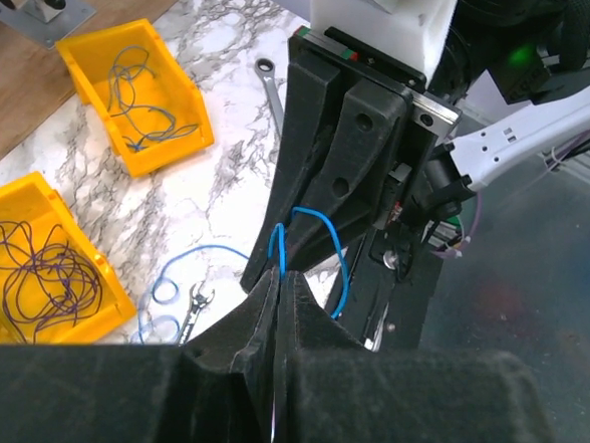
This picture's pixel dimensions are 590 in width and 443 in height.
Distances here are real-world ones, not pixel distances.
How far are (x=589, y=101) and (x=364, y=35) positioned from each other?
0.369 meters

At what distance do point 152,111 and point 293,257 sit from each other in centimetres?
45.4

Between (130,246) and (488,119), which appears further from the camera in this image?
(488,119)

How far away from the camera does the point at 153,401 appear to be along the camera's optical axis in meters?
0.031

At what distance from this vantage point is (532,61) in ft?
0.720

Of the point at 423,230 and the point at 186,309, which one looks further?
the point at 423,230

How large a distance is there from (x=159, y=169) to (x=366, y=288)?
331 mm

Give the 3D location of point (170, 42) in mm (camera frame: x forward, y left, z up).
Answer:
(623, 196, 280)

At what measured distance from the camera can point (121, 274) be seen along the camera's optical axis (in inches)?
18.73

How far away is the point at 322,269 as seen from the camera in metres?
0.546

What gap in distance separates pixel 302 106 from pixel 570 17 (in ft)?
0.503

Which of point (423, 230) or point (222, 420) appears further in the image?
point (423, 230)

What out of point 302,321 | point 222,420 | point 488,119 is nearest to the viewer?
point 222,420

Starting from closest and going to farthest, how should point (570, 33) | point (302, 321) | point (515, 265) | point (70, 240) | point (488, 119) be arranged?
point (302, 321) → point (570, 33) → point (70, 240) → point (515, 265) → point (488, 119)

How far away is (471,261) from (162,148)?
487 millimetres

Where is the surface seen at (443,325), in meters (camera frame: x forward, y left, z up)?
(0.558, -0.214, -0.151)

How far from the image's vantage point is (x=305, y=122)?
0.173 m

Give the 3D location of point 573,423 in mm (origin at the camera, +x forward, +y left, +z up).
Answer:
(554, -407, -295)

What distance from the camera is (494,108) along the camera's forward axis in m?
0.744

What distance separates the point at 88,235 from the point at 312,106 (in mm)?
414

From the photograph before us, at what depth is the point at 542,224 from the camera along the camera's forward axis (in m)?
0.683

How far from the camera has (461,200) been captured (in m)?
0.502

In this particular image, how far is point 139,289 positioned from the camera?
1.558 ft
